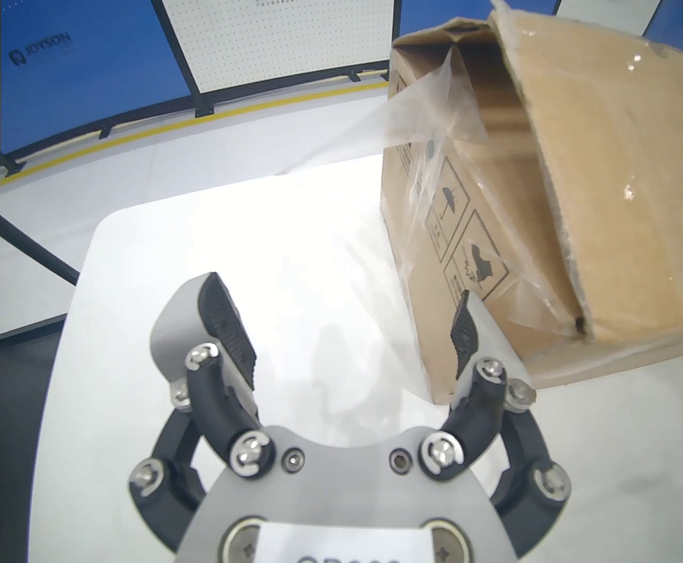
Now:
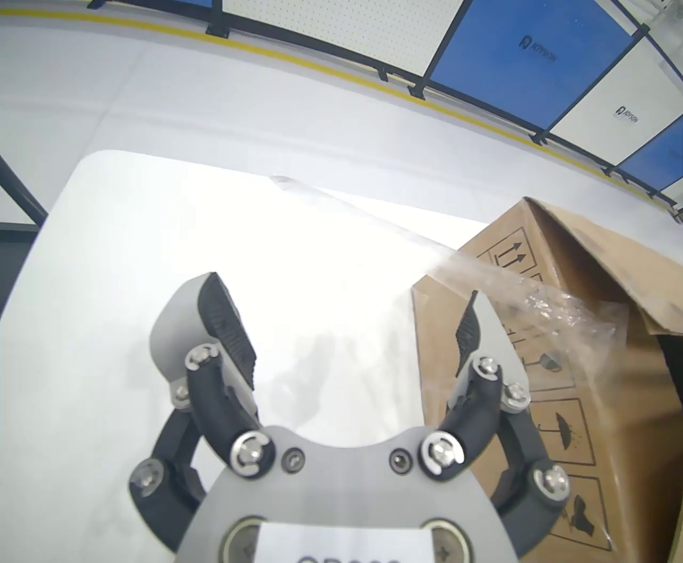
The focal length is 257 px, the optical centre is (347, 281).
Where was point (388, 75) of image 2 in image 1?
[359, 75]
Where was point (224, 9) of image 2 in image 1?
[201, 91]
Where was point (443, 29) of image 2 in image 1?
[391, 8]
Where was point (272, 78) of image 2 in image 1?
[259, 127]
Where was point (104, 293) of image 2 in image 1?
[129, 306]
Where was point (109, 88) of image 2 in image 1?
[139, 191]
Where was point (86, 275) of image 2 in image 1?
[115, 298]
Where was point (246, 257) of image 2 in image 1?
[230, 246]
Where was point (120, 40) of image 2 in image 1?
[135, 152]
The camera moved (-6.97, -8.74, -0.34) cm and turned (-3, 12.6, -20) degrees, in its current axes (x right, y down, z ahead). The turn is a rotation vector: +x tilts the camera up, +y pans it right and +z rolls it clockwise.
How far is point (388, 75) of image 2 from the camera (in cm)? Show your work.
Match in image 1: (359, 75)
Lens distortion: too large to triangulate
Depth by eye ≈ 196.5 cm
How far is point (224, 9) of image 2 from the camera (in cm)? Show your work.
Match in image 1: (201, 91)
Lens distortion: too large to triangulate
Depth by eye ≈ 145.9 cm
